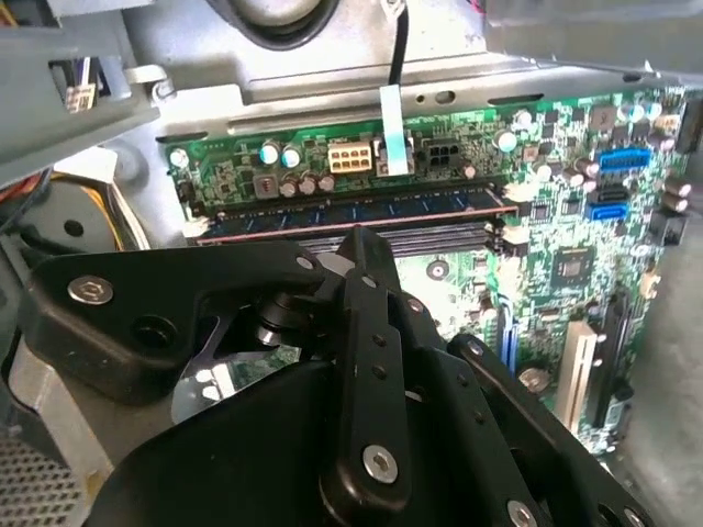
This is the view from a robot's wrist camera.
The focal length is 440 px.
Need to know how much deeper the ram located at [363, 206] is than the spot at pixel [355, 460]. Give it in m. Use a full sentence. The camera's distance to the ram located at [363, 206] is greater than its distance to the spot at pixel [355, 460] by 0.133 meters.
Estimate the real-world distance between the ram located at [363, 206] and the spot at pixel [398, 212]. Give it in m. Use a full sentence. Measured in 3D, the distance from the ram located at [363, 206] to the spot at pixel [398, 212] is 0.017 meters.
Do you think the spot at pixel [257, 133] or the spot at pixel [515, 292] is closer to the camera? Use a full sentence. Between the spot at pixel [257, 133] and the spot at pixel [515, 292], the one more in the foreground is the spot at pixel [257, 133].
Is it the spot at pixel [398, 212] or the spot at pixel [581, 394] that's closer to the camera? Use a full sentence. From the camera's viewpoint, the closer of the spot at pixel [398, 212] and the spot at pixel [581, 394] is the spot at pixel [398, 212].
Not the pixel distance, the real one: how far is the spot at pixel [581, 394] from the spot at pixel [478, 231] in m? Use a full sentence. The direct distance between the spot at pixel [581, 394] and the spot at pixel [478, 231] works out to 0.127 meters.
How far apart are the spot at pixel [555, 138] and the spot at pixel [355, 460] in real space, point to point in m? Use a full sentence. The spot at pixel [555, 138] and the spot at pixel [355, 460] sit about 0.188 meters from each other.
